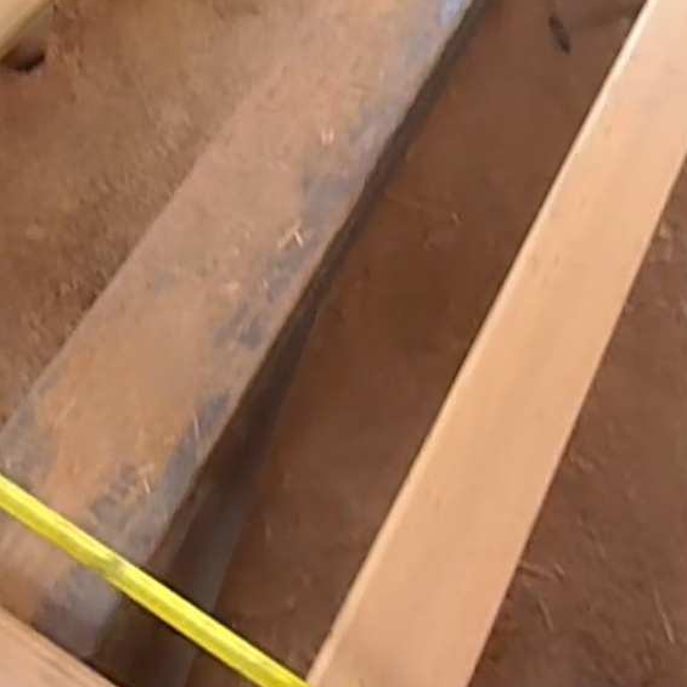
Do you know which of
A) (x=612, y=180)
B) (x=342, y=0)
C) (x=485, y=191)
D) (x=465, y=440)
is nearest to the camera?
(x=465, y=440)

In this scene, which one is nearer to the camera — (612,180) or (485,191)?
(612,180)

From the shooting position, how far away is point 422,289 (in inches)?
59.89

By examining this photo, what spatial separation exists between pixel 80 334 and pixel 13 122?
21.97 inches

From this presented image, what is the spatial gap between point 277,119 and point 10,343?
0.592 metres

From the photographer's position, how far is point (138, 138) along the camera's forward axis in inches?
50.02

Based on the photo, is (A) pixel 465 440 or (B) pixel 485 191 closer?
(A) pixel 465 440

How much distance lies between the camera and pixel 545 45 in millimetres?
1690

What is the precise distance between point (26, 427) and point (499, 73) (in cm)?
127.6

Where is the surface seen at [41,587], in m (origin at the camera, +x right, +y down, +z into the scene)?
(-0.241, 0.188, 0.736)

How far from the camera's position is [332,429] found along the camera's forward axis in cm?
145.0

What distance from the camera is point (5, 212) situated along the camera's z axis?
4.059 ft

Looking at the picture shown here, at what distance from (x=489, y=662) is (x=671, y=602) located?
0.964ft

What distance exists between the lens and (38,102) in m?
1.220

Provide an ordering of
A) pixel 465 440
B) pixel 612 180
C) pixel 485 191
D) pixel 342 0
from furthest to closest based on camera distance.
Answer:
pixel 485 191 > pixel 342 0 > pixel 612 180 > pixel 465 440

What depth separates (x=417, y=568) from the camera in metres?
0.697

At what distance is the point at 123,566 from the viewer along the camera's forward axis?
652mm

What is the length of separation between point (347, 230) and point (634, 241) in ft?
0.970

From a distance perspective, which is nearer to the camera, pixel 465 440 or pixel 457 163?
pixel 465 440

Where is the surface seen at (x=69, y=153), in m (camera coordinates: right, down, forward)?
(-0.410, -0.290, 1.249)

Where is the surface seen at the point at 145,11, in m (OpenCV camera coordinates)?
(-0.313, -0.523, 1.262)

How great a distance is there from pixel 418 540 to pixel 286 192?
37.6 cm

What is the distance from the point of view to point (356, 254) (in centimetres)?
145.5
